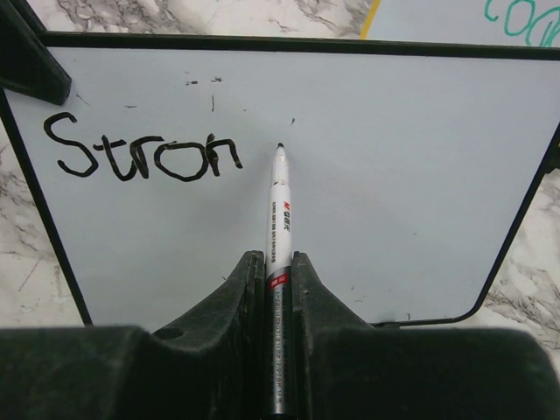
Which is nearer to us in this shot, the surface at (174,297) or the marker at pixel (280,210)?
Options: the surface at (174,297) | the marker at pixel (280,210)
the marker at pixel (280,210)

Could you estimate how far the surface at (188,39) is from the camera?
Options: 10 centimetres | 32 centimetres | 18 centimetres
18 centimetres

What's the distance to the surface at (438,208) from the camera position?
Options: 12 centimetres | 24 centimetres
24 centimetres

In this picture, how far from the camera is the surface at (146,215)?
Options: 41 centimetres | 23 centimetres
23 centimetres

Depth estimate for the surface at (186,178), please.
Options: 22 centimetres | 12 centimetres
22 centimetres

